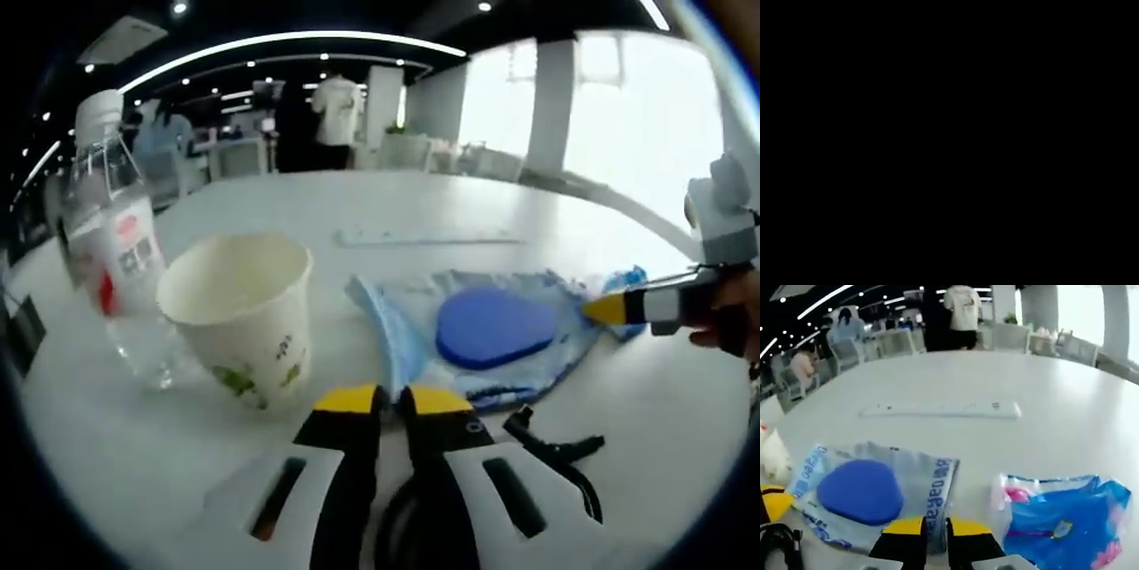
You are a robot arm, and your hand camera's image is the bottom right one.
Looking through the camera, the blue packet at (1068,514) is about 8.5 cm away.
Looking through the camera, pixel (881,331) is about 264.6 cm away.
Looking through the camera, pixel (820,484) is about 15.0 cm away.
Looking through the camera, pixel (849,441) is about 23.7 cm away.
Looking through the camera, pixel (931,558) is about 10.2 cm away.
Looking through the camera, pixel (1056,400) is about 30.3 cm away.
